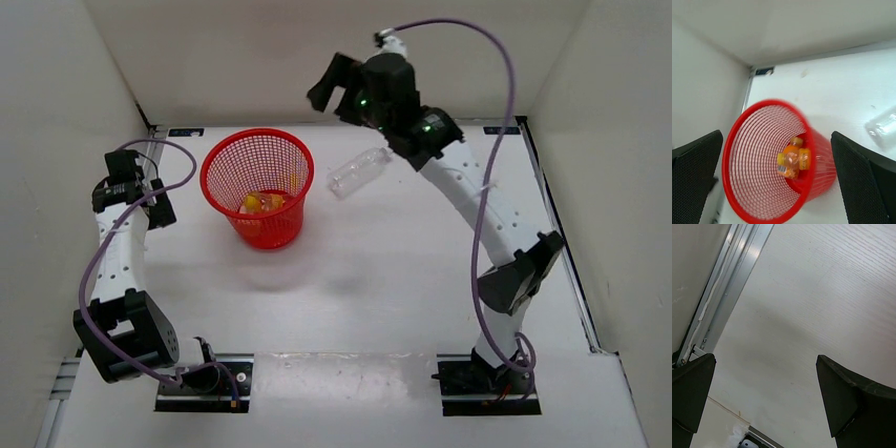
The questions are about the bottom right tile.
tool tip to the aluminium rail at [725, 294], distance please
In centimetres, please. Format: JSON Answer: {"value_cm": 22.0}
